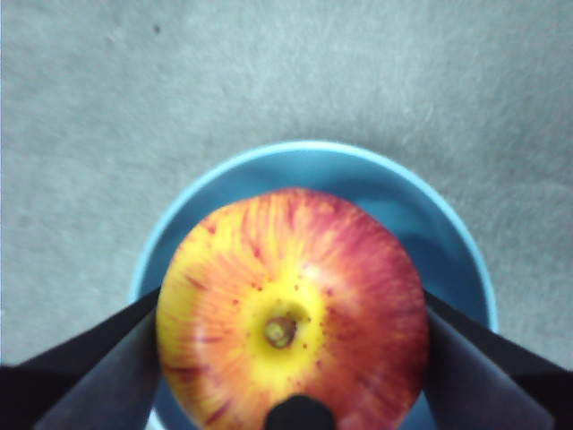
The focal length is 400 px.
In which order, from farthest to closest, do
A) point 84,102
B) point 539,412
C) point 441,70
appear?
point 84,102 → point 441,70 → point 539,412

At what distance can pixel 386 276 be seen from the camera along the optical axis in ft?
0.298

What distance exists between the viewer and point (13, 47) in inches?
9.05

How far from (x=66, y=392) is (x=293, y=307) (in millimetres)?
44

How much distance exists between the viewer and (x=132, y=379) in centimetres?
9.5

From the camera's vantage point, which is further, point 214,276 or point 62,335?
point 62,335

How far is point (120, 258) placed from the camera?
20.4 cm

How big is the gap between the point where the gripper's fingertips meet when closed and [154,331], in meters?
0.046

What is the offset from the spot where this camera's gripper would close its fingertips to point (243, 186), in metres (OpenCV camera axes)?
(-0.020, -0.037, 0.028)

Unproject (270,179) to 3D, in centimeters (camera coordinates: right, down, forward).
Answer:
(-0.9, -1.4, 16.3)

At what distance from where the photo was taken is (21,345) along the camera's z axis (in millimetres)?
204

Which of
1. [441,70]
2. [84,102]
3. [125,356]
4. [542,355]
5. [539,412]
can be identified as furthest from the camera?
[84,102]

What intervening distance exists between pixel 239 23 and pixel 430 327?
181mm

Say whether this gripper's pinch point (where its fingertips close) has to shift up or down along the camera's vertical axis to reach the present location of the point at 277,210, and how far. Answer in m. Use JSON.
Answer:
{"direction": "up", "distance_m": 0.027}

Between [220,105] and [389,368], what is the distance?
162 millimetres

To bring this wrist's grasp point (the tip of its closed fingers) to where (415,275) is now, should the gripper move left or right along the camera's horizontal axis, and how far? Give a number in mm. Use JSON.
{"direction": "right", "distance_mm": 30}

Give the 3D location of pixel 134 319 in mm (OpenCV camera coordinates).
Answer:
(-39, 26, 99)

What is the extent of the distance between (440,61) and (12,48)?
235 millimetres

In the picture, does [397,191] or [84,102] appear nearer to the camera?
[397,191]

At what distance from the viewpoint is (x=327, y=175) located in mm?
161

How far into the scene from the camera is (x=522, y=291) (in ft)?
0.583

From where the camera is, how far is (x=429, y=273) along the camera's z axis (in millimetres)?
157

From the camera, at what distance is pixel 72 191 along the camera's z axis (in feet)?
0.696

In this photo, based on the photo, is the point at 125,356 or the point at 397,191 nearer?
the point at 125,356

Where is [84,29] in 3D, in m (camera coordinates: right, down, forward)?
(-0.116, -0.103, 0.226)

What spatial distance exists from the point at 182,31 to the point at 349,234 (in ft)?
0.584

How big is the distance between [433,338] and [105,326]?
0.269 ft
